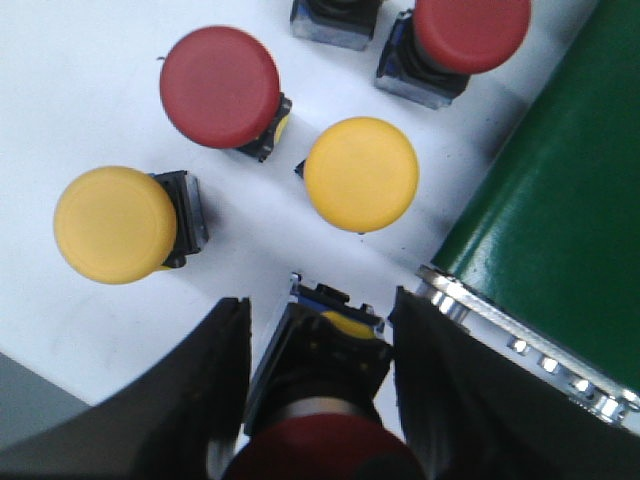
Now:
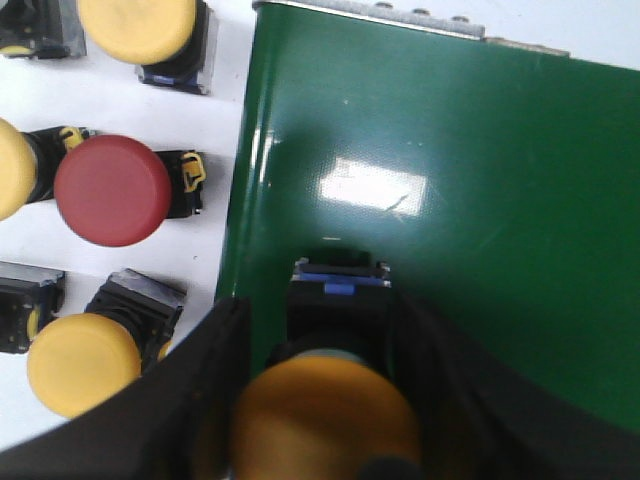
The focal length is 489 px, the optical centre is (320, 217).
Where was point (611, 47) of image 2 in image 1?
out of view
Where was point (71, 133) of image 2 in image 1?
out of view
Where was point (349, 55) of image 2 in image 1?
out of view
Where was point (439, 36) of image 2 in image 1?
out of view
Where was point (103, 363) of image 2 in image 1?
[385, 176]
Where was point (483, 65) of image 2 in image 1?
out of view
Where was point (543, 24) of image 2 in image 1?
out of view
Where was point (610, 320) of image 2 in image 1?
out of view
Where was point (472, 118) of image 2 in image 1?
out of view
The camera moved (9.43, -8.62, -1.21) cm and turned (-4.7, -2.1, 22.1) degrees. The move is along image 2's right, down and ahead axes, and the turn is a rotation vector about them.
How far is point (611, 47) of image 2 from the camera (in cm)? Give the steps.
In image 1: out of view, so can't triangulate
Depth by eye: about 24.0 cm
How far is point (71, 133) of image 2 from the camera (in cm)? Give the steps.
In image 1: out of view, so can't triangulate
Depth by eye: about 19.8 cm
